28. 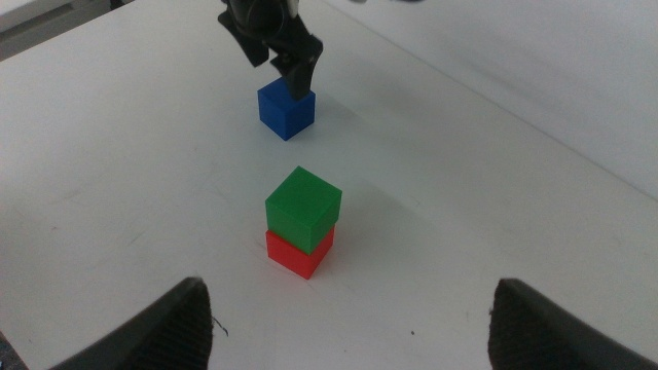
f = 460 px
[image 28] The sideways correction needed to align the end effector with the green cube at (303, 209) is 28 millimetres left.
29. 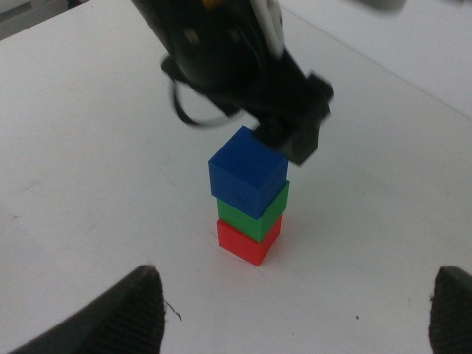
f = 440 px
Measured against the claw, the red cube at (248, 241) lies left.
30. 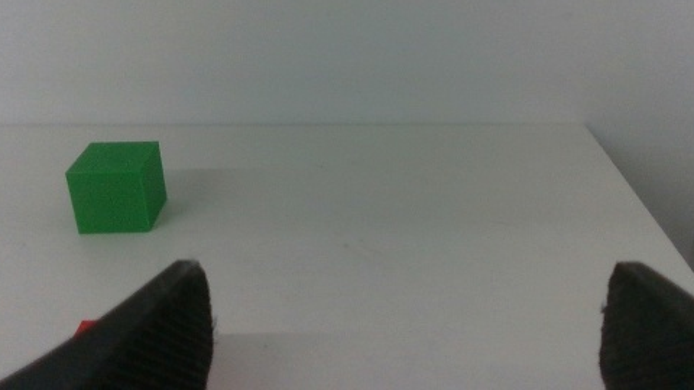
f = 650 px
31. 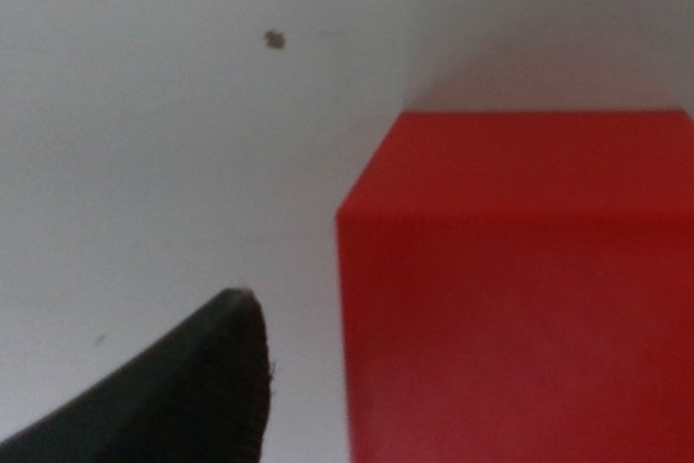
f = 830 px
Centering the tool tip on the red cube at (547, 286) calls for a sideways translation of 3 millimetres right.
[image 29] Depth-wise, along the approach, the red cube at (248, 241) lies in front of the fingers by 293 millimetres.
